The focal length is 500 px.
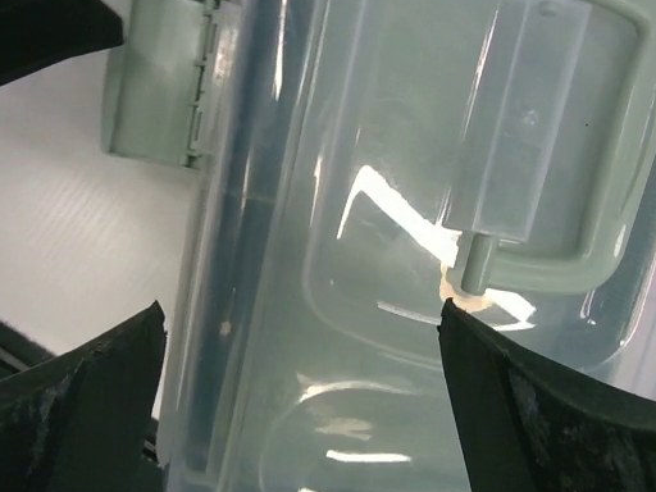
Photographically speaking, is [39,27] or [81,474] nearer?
[81,474]

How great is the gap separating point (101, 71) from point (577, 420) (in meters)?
0.35

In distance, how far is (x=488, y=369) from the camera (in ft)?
0.35

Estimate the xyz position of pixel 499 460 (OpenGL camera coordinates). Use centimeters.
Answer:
(3.5, -4.3, -10.1)

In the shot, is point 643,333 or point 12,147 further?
point 643,333

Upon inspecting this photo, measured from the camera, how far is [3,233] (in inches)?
13.41

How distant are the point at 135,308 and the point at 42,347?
0.07 meters

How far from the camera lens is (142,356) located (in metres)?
0.13

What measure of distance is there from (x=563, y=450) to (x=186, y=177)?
12.74 inches

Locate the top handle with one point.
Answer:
[625, 135]

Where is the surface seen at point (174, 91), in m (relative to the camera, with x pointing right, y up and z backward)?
(-0.079, 0.080, -0.258)

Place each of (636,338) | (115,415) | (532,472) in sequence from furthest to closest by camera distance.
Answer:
1. (636,338)
2. (115,415)
3. (532,472)

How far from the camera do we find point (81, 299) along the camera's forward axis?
0.36 metres

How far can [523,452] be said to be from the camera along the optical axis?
89mm

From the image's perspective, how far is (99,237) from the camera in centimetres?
35.3

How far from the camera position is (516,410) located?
91 mm

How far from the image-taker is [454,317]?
0.14 metres

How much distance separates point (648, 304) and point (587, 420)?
453 mm
